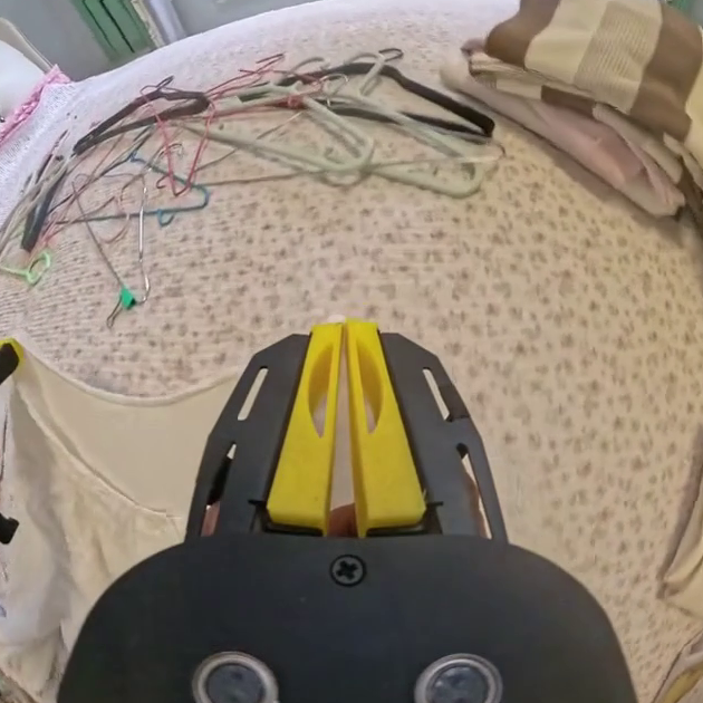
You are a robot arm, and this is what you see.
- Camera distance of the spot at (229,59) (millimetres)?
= 487
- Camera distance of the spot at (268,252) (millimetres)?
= 335
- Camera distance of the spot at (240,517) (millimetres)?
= 59
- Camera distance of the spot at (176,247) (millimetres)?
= 358
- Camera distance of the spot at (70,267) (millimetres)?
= 381
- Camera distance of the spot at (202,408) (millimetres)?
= 293
